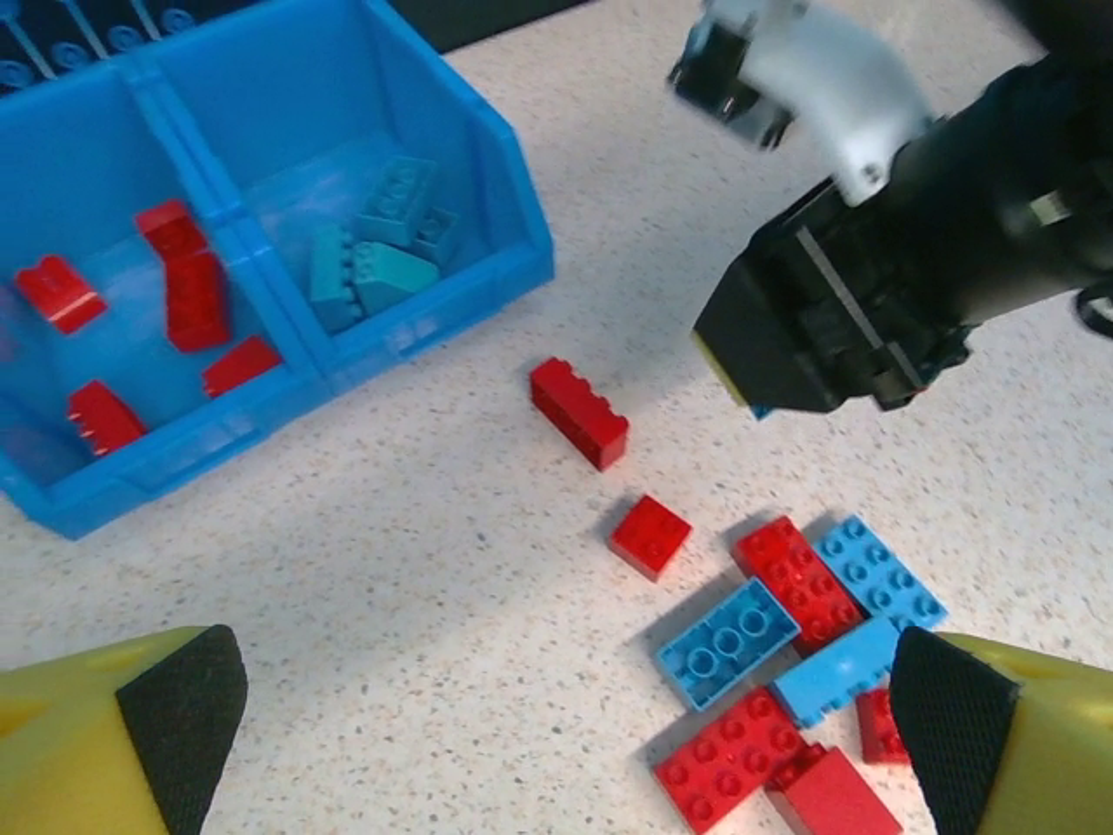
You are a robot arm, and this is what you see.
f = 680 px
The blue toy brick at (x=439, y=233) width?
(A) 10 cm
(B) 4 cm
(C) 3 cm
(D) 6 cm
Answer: C
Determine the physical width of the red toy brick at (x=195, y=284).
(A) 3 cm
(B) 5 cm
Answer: A
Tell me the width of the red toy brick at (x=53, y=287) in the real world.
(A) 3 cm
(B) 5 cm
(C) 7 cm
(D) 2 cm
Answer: A
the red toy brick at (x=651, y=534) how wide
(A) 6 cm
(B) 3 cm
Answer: B
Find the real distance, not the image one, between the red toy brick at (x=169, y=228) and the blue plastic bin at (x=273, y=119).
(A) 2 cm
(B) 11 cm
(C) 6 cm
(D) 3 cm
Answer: B
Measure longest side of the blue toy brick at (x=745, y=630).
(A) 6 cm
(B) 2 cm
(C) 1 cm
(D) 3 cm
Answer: A
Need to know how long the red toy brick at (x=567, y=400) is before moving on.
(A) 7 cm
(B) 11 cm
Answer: A
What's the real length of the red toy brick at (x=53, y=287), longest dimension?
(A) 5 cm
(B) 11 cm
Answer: A
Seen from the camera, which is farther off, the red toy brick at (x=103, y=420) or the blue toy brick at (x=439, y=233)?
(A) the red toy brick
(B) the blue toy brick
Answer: B
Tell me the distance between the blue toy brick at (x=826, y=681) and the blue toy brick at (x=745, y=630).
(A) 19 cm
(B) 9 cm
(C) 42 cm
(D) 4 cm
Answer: D
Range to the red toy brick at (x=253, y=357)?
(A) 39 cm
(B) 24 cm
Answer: A
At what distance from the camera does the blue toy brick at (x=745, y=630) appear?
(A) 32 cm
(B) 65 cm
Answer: A
